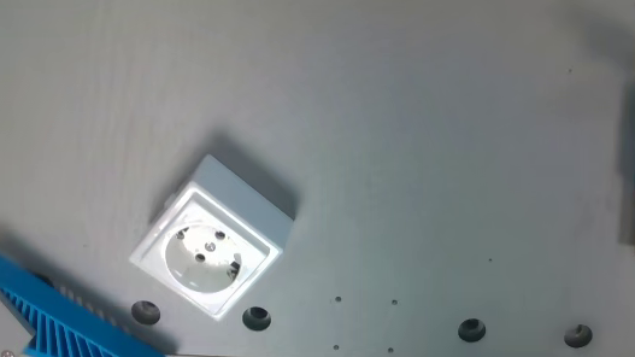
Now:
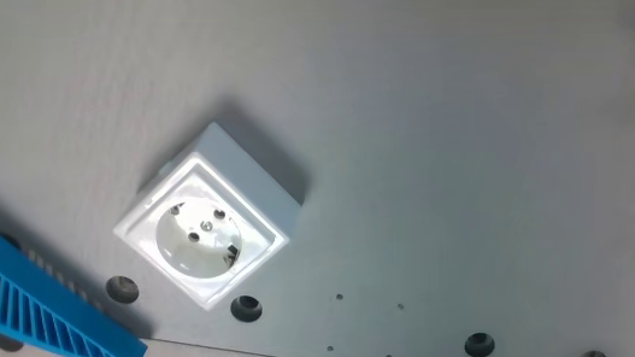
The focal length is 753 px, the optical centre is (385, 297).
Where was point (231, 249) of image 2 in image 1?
[234, 264]
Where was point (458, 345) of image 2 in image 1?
[452, 332]
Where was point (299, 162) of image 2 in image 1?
[287, 181]
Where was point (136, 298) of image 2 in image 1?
[159, 319]
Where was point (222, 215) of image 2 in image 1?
[222, 235]
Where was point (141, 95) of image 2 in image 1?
[142, 138]
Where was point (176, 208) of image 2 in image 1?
[181, 233]
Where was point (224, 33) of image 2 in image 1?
[208, 76]
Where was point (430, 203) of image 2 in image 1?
[409, 205]
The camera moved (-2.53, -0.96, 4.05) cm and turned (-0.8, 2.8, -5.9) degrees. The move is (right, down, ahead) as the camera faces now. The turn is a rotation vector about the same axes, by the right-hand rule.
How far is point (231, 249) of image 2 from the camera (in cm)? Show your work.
In image 1: (234, 264)
Lens distortion: small
With the camera's turn undone = (234, 264) rotated by (0.8, -2.8, 5.9) degrees = (200, 236)
Shift in x = 200 - 231 = -31 px
Pixels from centre = 200 - 385 = -185 px
Depth = (focal length * move right - pixels from centre * move ahead) / shift = (753 * (-2.53) - (-185) * 4.05) / (-31) = (-1905.09 - (-749.25)) / (-31) = -1155.84 / (-31) = 37.3 cm
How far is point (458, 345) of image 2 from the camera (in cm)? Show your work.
In image 1: (452, 332)
Lens distortion: small
With the camera's turn undone = (452, 332) rotated by (0.8, -2.8, 5.9) degrees = (412, 326)
Shift in x = 412 - 458 = -46 px
Pixels from centre = 412 - 385 = 27 px
Depth = (focal length * move right - pixels from centre * move ahead) / shift = (753 * (-2.53) - 27 * 4.05) / (-46) = (-1905.09 - 109.35) / (-46) = -2014.44 / (-46) = 43.8 cm
